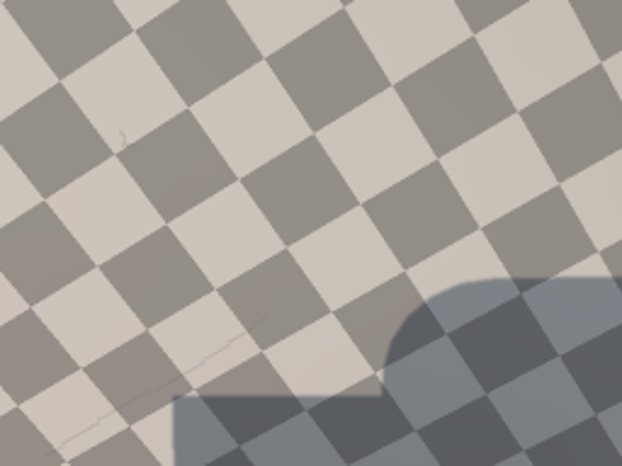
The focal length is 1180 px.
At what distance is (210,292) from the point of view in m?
0.132

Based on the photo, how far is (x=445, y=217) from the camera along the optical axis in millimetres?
129

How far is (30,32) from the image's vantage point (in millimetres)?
120

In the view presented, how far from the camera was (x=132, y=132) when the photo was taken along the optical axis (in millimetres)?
124

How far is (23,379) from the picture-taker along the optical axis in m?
0.136

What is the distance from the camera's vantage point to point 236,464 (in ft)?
0.462

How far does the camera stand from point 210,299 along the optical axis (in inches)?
5.19
